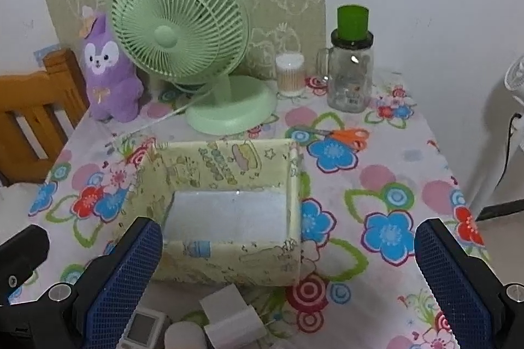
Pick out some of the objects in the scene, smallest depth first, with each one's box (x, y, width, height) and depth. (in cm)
1. glass jar: [317, 30, 57, 83]; 55.0 cm
2. orange scissors: [311, 128, 59, 24]; 55.3 cm
3. purple plush toy: [83, 13, 61, 109]; 59.5 cm
4. cotton swab container: [275, 53, 30, 44]; 62.2 cm

